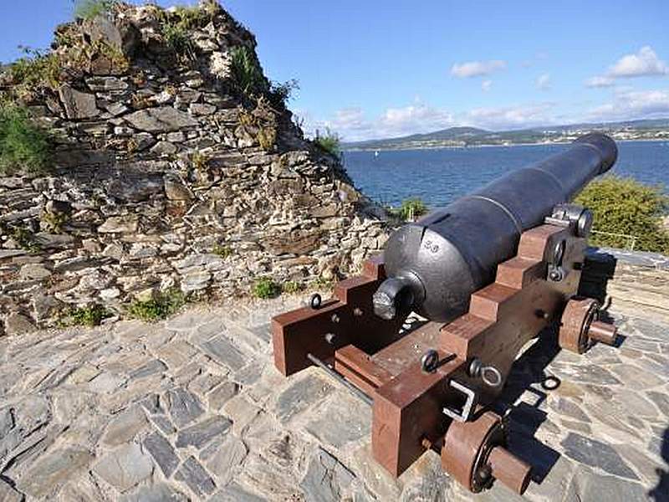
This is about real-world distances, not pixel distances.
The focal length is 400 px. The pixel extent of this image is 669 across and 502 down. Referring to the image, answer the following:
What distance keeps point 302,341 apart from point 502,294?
1.50m

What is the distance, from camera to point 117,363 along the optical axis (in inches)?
153

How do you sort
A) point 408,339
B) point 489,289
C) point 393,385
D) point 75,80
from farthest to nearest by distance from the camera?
point 75,80
point 408,339
point 489,289
point 393,385

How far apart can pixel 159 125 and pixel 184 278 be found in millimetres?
1902

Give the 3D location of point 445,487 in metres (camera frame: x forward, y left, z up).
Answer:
(2.41, -0.67, -1.44)

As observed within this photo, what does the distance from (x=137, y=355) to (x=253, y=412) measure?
1.65 metres

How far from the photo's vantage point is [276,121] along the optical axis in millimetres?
5492

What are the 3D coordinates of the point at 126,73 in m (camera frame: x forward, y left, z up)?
(4.54, 2.38, 2.03)

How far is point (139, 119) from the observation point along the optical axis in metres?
4.63

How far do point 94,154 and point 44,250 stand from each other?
121cm

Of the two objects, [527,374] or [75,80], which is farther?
[75,80]

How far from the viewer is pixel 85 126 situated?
14.5ft

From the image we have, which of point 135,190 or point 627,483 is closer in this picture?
point 627,483

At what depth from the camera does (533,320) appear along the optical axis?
10.1 ft

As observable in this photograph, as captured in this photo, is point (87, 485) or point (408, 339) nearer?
point (87, 485)

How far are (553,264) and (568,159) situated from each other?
5.71ft

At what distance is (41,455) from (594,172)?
5.78m

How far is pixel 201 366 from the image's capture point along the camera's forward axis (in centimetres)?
381

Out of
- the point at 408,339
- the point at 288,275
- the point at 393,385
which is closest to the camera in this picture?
the point at 393,385

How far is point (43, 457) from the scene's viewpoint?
277 centimetres

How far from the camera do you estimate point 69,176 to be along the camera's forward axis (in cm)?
442

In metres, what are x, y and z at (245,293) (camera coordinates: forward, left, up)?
(5.39, 1.21, -0.57)

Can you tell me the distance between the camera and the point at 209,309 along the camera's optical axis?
198 inches
